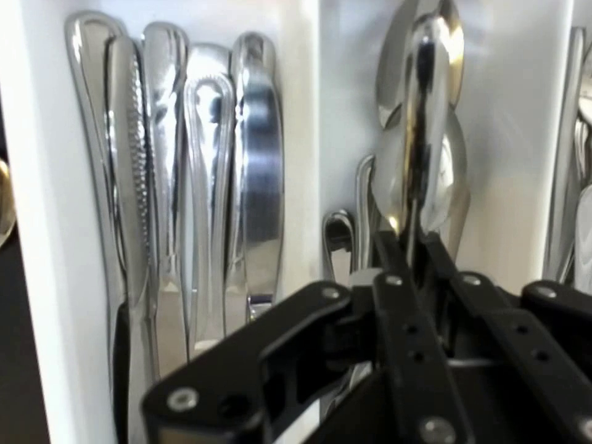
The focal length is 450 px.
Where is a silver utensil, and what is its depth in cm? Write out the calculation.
Position in the image: (124, 85)
Endpoints: (117, 240), (148, 238)
Size in pixels = √((148 − 117)² + (240 − 238)²) = 31 px
Actual size ≈ 1.2 cm
Depth = focal length × actual size / size in pixels = 450 × 1.2 / 31 = 17.4 cm
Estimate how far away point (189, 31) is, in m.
0.18
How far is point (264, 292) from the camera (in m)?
0.20
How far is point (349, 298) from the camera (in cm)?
12.1
